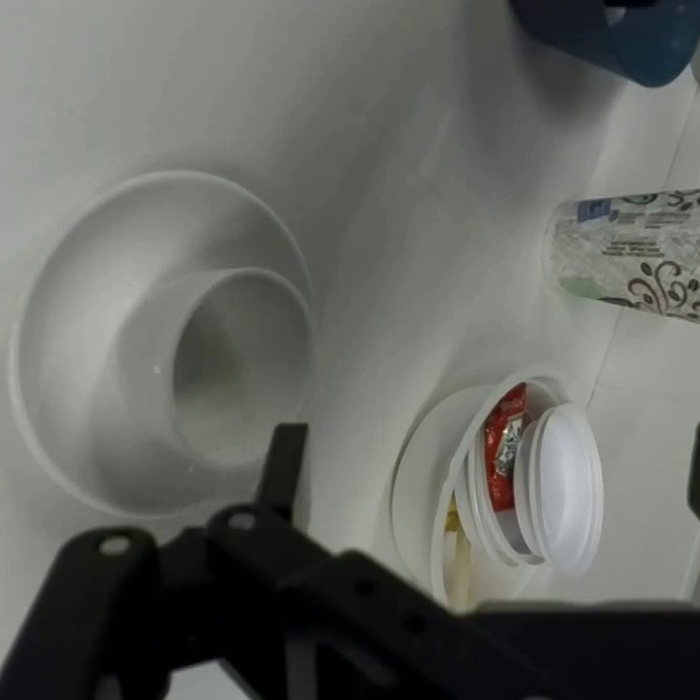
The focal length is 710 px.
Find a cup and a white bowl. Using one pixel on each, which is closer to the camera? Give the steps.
Cup: pixel (152, 368), depth ≈ 23.1 cm
White bowl: pixel (426, 476), depth ≈ 36.6 cm
Comparison: 23.1 < 36.6
Answer: cup
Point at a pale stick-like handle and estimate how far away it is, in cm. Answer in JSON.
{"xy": [460, 569], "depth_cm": 36.2}
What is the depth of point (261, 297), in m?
0.273
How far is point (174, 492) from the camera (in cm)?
26.3
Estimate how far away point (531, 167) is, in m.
0.427
